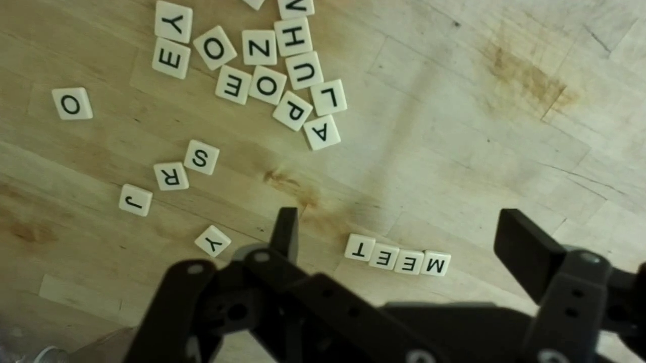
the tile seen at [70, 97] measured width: 0.8 inches.
